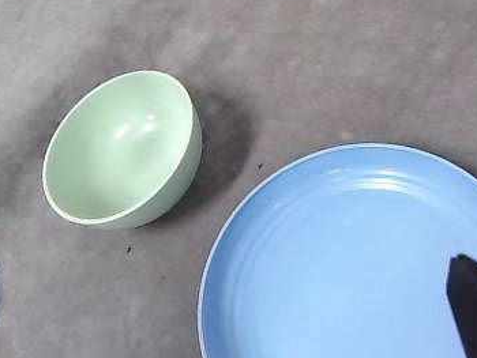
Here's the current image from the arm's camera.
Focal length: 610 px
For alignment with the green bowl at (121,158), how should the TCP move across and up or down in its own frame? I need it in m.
left: 0.087 m, down: 0.144 m
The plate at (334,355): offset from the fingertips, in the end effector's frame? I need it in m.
right: 0.066 m, down: 0.185 m, forward: 0.187 m
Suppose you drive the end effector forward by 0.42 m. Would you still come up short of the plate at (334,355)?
no
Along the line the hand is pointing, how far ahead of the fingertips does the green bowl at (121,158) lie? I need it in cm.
about 38.2 cm
